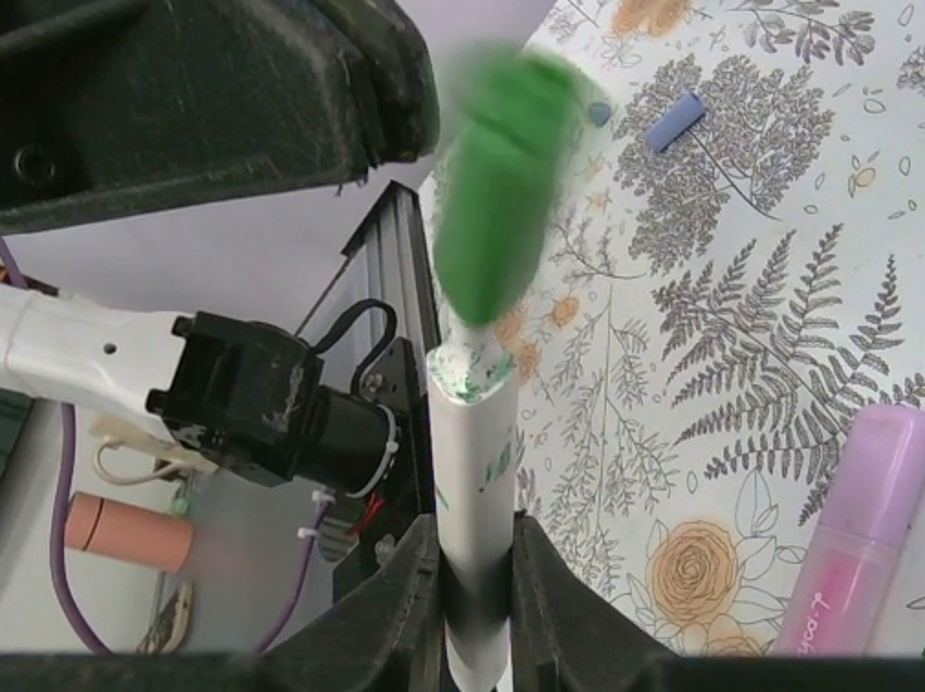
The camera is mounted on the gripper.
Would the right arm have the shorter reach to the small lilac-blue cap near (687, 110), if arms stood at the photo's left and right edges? yes
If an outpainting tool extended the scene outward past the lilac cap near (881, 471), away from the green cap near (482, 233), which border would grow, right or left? right
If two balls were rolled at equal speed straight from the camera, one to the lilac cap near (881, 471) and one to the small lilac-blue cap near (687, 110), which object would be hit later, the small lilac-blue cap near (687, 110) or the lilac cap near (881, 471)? the small lilac-blue cap
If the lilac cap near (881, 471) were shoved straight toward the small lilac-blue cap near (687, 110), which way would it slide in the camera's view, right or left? left
